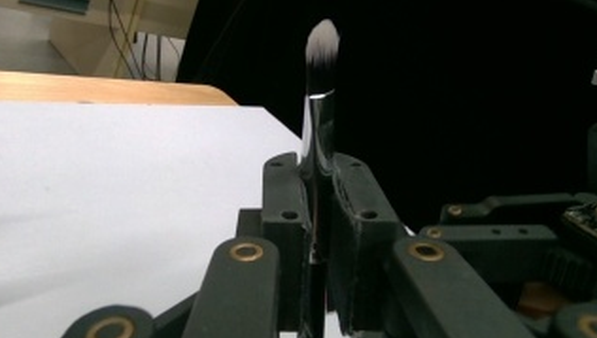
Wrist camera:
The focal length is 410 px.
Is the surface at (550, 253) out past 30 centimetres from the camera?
No.
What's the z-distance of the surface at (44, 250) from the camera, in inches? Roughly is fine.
10 inches.
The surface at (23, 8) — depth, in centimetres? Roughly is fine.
123 centimetres.
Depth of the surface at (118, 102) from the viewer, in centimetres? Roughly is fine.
47 centimetres.
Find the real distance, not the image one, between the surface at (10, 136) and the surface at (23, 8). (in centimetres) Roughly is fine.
122 centimetres.
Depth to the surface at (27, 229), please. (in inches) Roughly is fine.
10 inches.
